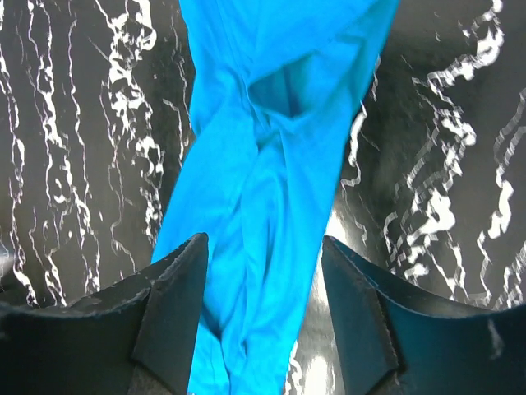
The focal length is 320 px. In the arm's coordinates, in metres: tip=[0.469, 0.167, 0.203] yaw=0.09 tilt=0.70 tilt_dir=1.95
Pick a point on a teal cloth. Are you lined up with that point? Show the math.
Teal cloth: pixel (283, 67)
Spot straight below the gripper: (307, 183)
Gap right in the picture ≈ -0.020 m
Gap up in the picture ≈ 0.107 m
Picture right, in the arm's axes = (cos(yaw), sin(yaw)) = (cos(0.09), sin(0.09)) = (0.996, 0.090)
Picture up, in the arm's axes = (-sin(yaw), cos(yaw)) = (-0.090, 0.996)
Move = gap right × picture right + gap up × picture up = -0.020 × (0.996, 0.090) + 0.107 × (-0.090, 0.996) = (-0.030, 0.105) m
Goal = tip + move = (0.469, 0.167) + (-0.030, 0.105) = (0.439, 0.272) m
Distance to move = √((-0.030)² + 0.105²) = 0.109 m
Lined up (within 0.02 m)? 0.109 ≥ 0.02, so no
